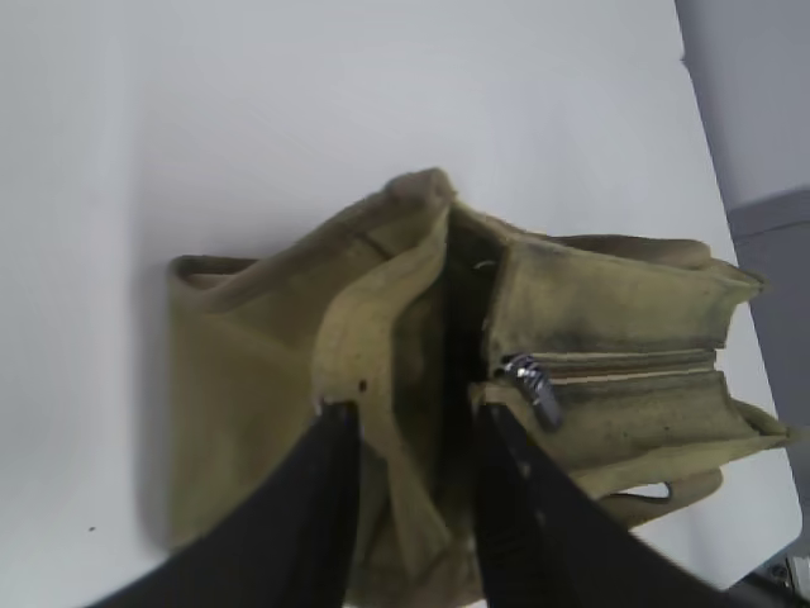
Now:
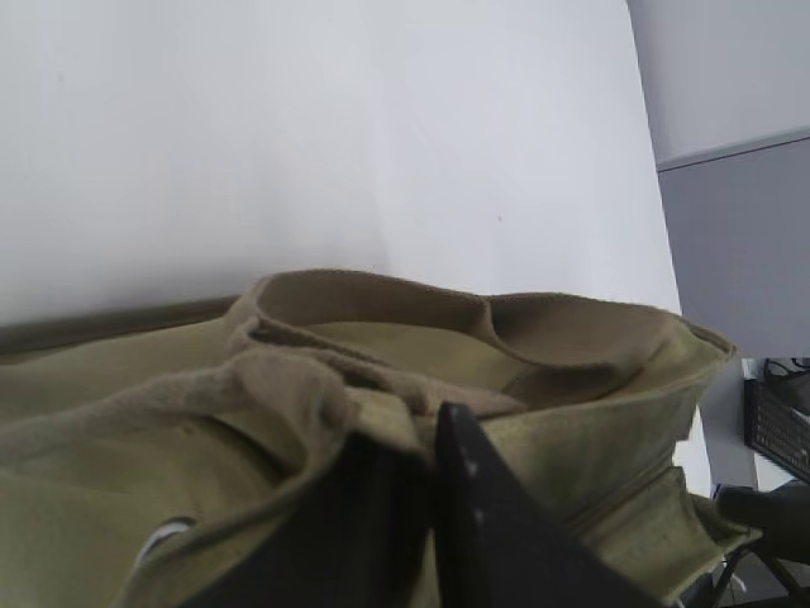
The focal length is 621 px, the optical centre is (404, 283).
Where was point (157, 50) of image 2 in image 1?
[300, 73]
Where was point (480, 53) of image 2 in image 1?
[547, 89]
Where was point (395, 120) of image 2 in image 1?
[476, 136]
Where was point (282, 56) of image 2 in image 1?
[388, 82]
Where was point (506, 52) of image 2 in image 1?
[571, 89]
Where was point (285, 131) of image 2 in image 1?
[389, 137]
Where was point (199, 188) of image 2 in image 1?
[326, 172]
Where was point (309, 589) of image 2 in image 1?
on the gripper
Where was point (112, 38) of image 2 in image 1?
[270, 63]
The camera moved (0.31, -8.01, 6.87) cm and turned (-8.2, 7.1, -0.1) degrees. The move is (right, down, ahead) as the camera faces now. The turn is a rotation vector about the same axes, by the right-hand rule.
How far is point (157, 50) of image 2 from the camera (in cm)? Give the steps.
Match in image 1: (300, 73)
Lens distortion: small
Corrected for the turn = (300, 73) rotated by (8.2, -7.1, 0.1) degrees = (210, -41)
Parallax in y = -41 − 50 = -91 px
Pixels from centre = -41 − 283 = -324 px
Depth = (focal length × move down − pixels from centre × move ahead) ÷ parallax = (621 × (-8.01) − (-324) × 6.87) ÷ (-91) = (-4974.21 − (-2225.88)) ÷ (-91) = -2748.33 ÷ (-91) = 30.2 cm
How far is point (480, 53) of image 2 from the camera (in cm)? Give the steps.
Match in image 1: (547, 89)
Lens distortion: small
Corrected for the turn = (547, 89) rotated by (8.2, -7.1, 0.1) degrees = (474, -8)
Parallax in y = -8 − 53 = -61 px
Pixels from centre = -8 − 283 = -291 px
Depth = (focal length × move down − pixels from centre × move ahead) ÷ parallax = (621 × (-8.01) − (-291) × 6.87) ÷ (-61) = (-4974.21 − (-1999.17)) ÷ (-61) = -2975.04 ÷ (-61) = 48.8 cm
